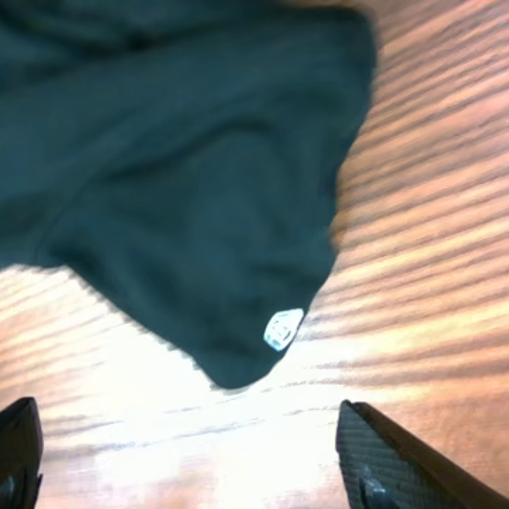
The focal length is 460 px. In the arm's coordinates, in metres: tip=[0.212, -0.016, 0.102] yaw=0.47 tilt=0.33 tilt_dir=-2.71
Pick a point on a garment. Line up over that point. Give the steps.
Garment: at (105, 136)
Spot straight below the gripper: (288, 232)
Gap right in the image ≈ -0.083 m
Gap up in the image ≈ 0.035 m
Image right, in the arm's axes = (cos(yaw), sin(yaw)) = (cos(0.47), sin(0.47)) = (0.892, 0.453)
Image up, in the arm's axes = (-sin(yaw), cos(yaw)) = (-0.453, 0.892)
Move = gap right × image right + gap up × image up = -0.083 × (0.892, 0.453) + 0.035 × (-0.453, 0.892) = (-0.090, -0.006) m
Target = tip + move = (0.212, -0.016) + (-0.090, -0.006) = (0.122, -0.022) m
Length of the move = √((-0.090)² + (-0.006)²) = 0.090 m
Already lined up (within 0.02 m)? 0.090 ≥ 0.02, so no
